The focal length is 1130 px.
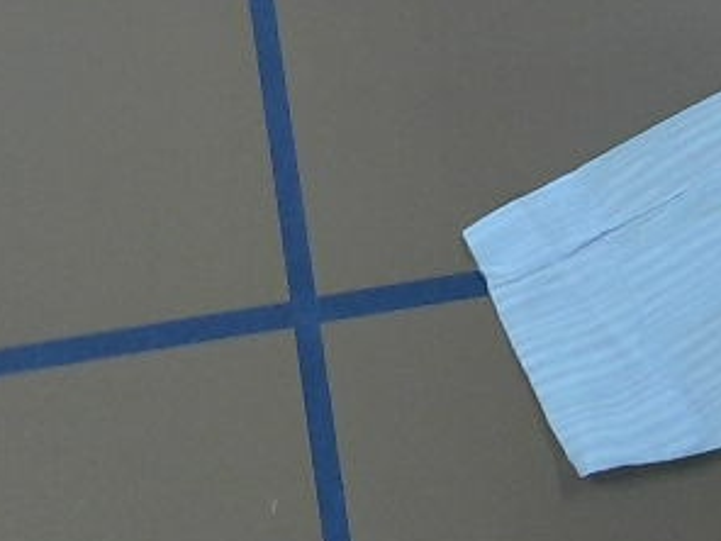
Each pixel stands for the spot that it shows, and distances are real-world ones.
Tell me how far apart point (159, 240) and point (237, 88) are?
0.07 m

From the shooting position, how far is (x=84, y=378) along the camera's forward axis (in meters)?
0.43

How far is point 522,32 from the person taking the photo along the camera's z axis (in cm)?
43.3

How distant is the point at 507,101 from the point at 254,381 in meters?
0.14

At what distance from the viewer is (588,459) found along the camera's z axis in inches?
16.30

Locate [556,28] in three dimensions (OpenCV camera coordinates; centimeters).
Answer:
(7.6, -9.4, 43.3)

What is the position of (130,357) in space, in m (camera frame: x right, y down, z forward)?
(-0.086, 0.032, 0.428)

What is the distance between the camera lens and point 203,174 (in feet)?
1.42

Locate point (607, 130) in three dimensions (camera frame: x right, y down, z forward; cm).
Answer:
(9.4, -5.3, 42.8)

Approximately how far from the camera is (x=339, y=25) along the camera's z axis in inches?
17.17

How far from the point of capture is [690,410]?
415 millimetres

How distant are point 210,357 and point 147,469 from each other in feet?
0.15

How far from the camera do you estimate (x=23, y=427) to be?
0.43 m

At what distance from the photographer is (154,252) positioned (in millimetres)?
431

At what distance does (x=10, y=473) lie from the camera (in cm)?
42.6

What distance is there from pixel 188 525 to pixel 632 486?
16.1 cm

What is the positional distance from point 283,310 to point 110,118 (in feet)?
0.33

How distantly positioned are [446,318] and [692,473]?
4.12 inches
